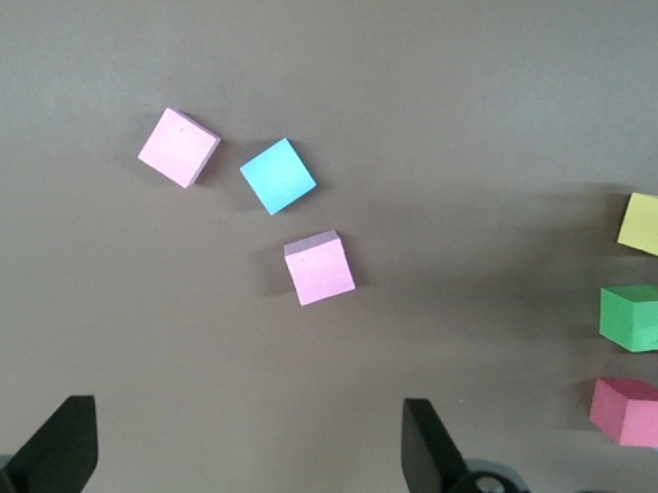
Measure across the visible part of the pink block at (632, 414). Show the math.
Real size: about 8.0 cm
Endpoints: (627, 445), (639, 381)
Size in the image = sqrt((639 - 627)^2 + (445 - 381)^2) = 65 px
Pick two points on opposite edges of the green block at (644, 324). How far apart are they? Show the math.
Real size: about 7.8 cm
Endpoints: (644, 286), (644, 350)
Size in the image = 350 - 286 = 64 px
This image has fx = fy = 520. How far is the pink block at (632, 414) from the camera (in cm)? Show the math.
Distance from the camera = focal length * real size / size in the image = 520 * 8.0 / 65 = 64.0 cm
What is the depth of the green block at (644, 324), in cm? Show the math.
Distance from the camera = focal length * real size / size in the image = 520 * 7.8 / 64 = 63.4 cm
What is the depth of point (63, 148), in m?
0.600
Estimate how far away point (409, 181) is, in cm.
61.1
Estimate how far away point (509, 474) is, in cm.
68.3
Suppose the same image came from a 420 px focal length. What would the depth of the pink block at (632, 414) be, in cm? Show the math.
Distance from the camera = focal length * real size / size in the image = 420 * 8.0 / 65 = 51.7 cm
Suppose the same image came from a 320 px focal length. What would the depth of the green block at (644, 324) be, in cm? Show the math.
Distance from the camera = focal length * real size / size in the image = 320 * 7.8 / 64 = 39.0 cm
